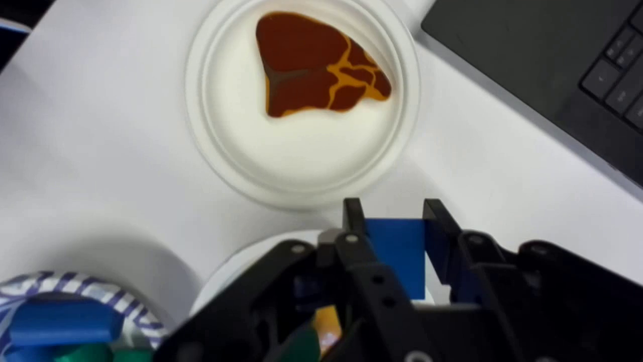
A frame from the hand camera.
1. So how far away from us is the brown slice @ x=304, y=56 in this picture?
The depth is 246 millimeters.
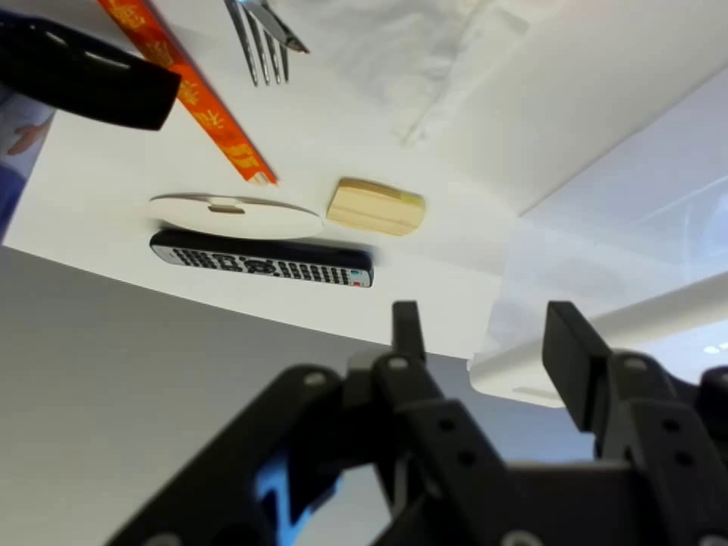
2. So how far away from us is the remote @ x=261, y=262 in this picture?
The depth is 499 millimeters.
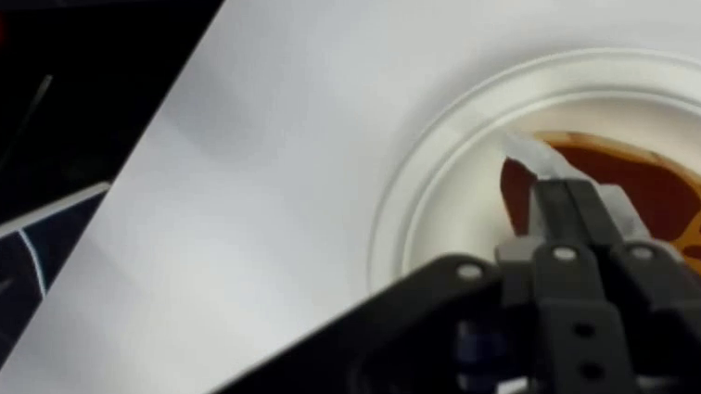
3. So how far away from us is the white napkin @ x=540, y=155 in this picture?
The depth is 198 millimeters.
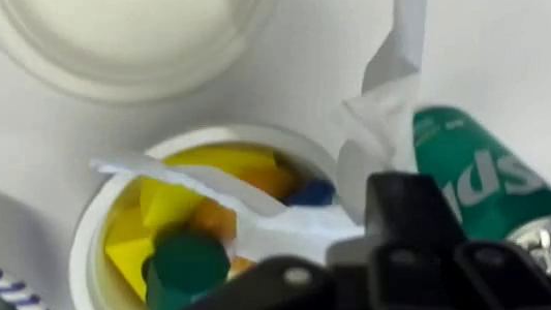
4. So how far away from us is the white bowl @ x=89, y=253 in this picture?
The depth is 364 millimeters.
